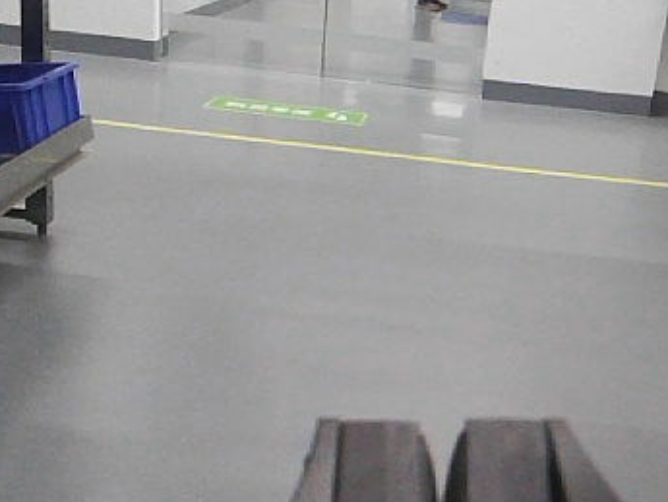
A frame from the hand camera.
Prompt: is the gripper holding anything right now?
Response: No, there's nothing between the jaws.

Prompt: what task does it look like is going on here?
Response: No manipulation is under way; the gripper just seems to be moving or waiting over open floor.

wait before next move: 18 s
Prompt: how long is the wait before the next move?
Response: The wait is 18 s.

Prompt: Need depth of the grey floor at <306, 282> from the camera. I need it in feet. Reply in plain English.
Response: From the viewpoint of this photo, the grey floor at <306, 282> is 8.7 feet away.

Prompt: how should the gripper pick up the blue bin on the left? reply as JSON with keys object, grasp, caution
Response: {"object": "blue bin", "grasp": "pinch the upper rim of one side wall and keep the bin level", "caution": "check what's inside and its weight first, and clear the rack edge before moving away"}

